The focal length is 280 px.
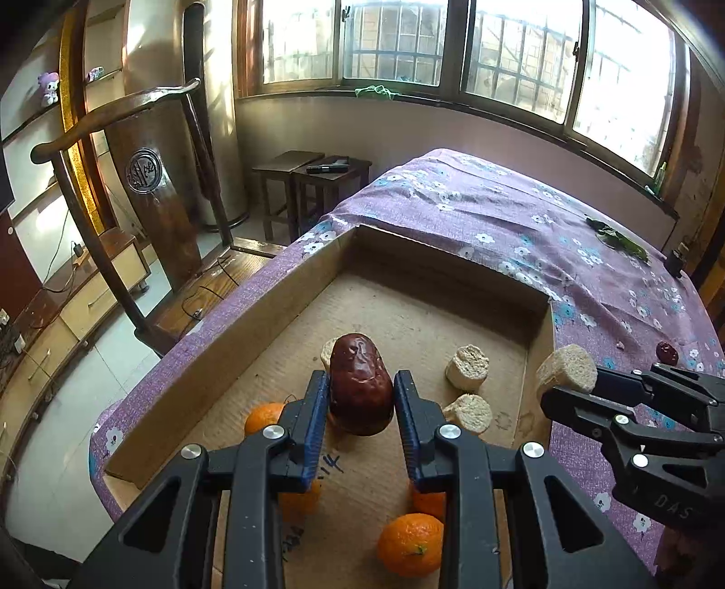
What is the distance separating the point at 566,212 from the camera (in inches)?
18.42

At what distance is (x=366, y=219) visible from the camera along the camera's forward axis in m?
0.329

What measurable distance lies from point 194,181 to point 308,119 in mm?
823

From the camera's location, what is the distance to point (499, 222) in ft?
1.233

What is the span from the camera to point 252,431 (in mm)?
127

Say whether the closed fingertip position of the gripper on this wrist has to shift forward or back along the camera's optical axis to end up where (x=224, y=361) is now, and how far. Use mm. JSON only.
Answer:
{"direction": "forward", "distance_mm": 36}

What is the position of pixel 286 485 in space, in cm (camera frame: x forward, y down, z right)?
(6.6, 5.2, -2.2)

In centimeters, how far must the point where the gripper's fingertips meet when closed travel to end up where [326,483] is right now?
6.9

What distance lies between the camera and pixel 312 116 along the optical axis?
131.6 cm

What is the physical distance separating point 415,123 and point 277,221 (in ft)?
3.131

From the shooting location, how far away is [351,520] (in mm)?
119

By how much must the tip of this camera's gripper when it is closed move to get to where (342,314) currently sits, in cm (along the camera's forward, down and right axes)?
(10.1, -2.7, -1.6)

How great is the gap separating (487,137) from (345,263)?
1.218 metres

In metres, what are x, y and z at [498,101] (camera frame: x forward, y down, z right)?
(0.970, -1.005, 0.670)

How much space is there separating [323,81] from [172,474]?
5.941ft

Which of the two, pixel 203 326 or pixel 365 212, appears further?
pixel 365 212

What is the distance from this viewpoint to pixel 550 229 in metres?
0.389

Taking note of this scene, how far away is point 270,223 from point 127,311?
1.193 m

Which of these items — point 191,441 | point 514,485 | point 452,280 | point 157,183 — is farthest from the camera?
point 157,183

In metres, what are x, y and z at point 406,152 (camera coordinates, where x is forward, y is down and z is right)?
(1.258, -0.786, 0.227)

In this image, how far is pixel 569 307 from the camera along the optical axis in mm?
256

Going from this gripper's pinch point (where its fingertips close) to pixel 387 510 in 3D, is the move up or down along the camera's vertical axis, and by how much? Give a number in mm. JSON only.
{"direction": "down", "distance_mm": 79}

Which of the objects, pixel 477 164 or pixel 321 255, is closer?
pixel 321 255

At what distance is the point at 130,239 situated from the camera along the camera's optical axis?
1.047m

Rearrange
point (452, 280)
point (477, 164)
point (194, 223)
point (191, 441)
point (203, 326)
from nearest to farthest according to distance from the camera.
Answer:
1. point (191, 441)
2. point (203, 326)
3. point (452, 280)
4. point (477, 164)
5. point (194, 223)

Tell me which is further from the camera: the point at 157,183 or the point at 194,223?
the point at 194,223

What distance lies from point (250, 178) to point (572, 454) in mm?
2109
